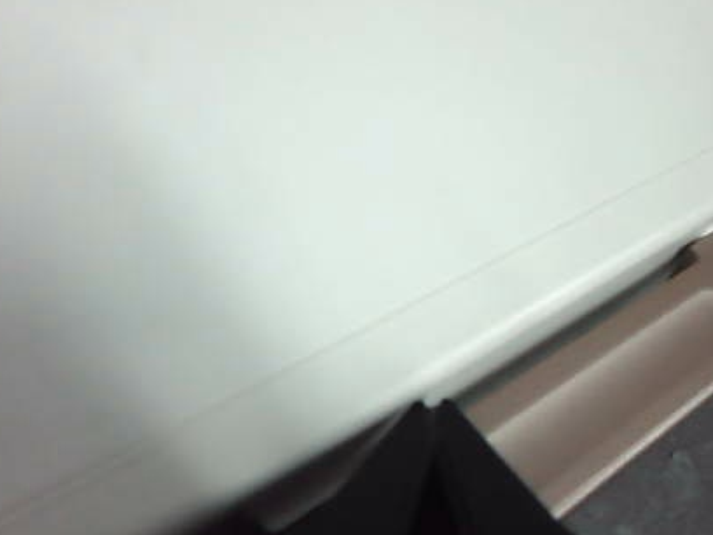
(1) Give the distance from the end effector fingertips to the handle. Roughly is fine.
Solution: Looks like 5 cm.
